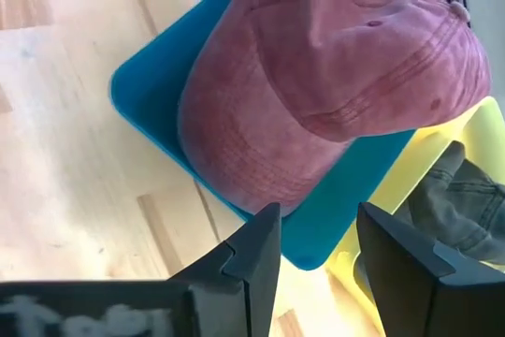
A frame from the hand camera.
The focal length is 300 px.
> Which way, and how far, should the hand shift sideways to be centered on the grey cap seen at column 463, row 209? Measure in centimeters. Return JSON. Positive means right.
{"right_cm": 17.0}
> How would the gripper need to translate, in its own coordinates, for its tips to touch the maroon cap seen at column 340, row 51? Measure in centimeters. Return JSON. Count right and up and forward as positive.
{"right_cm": 1.3, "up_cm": 5.8, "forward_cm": 8.6}
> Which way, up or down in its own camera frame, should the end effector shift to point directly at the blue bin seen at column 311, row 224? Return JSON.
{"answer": "down"}
